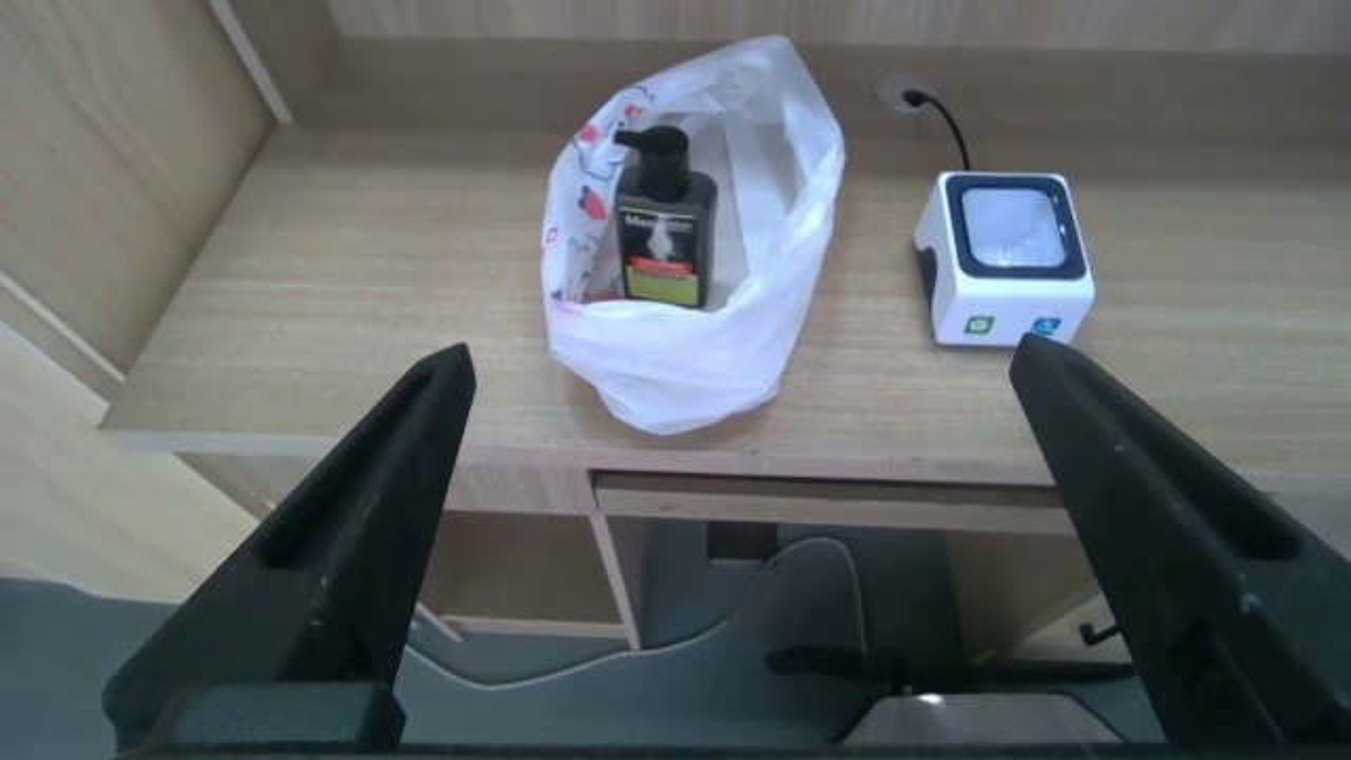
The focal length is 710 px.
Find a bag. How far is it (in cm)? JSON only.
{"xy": [682, 366], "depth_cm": 40.3}
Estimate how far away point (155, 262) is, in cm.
53.4
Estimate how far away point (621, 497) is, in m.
0.55
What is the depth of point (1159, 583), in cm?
8.9
